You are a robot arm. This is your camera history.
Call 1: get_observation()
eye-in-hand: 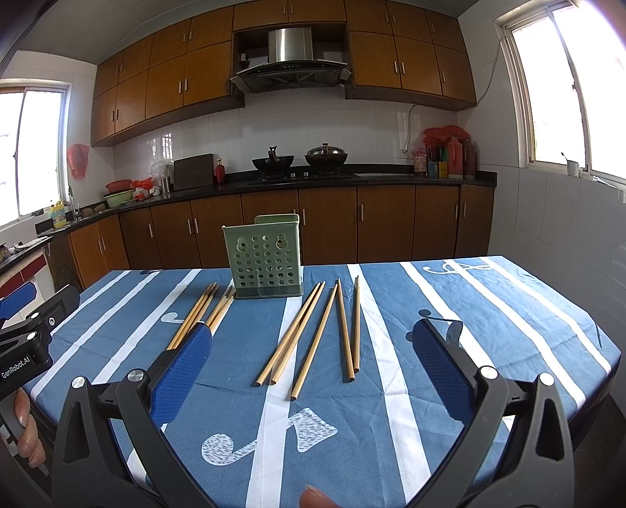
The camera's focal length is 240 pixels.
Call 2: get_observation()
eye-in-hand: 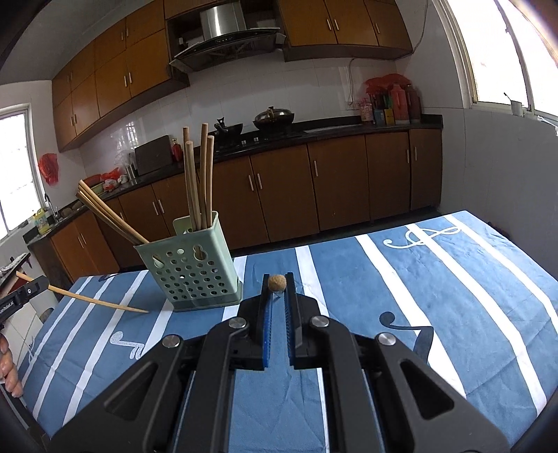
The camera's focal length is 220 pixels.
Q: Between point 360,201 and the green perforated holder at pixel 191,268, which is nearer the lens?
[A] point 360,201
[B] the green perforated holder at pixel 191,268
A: [B] the green perforated holder at pixel 191,268
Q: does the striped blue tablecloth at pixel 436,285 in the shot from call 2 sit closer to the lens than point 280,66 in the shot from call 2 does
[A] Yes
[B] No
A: [A] Yes
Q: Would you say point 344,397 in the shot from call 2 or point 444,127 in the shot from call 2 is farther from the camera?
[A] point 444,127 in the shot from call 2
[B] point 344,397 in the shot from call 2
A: [A] point 444,127 in the shot from call 2
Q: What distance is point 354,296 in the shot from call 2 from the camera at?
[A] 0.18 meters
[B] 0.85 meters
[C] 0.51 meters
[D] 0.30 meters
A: [D] 0.30 meters
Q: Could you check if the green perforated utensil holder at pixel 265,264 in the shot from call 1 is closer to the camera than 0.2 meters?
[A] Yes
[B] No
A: [B] No
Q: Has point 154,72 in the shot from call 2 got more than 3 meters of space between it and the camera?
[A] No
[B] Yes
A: [A] No
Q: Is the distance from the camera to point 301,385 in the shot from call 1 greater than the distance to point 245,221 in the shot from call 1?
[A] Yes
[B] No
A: [B] No
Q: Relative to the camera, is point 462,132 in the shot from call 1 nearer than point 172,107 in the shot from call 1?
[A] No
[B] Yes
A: [A] No
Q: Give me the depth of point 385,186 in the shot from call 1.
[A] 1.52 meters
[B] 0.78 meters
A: [A] 1.52 meters
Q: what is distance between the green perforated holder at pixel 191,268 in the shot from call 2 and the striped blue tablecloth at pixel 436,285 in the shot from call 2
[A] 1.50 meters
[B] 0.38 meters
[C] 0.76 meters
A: [B] 0.38 meters
